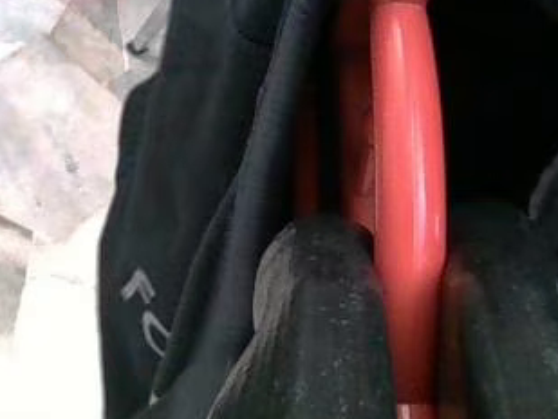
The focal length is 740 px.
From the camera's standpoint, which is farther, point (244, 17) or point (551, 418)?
point (244, 17)

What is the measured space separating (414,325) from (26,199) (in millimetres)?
961

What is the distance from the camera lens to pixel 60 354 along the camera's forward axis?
33.80 inches

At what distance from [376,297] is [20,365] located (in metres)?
0.840

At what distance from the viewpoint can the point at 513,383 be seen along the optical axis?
6.0 centimetres

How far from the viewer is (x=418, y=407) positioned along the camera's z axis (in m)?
0.080

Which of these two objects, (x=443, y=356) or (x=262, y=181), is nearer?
(x=443, y=356)

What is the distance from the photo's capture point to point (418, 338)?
0.266ft

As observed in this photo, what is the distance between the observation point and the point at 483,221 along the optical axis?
85mm

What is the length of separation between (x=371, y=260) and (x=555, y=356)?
0.089 feet

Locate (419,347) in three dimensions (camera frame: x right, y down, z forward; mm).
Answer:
(16, 15, 81)

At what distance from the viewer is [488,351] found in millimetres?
64

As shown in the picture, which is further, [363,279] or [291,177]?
[291,177]

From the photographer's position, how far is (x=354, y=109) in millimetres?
116

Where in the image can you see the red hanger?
(409,311)

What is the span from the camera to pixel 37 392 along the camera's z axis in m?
0.829

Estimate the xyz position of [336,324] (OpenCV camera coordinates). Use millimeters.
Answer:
(6, 11, 68)
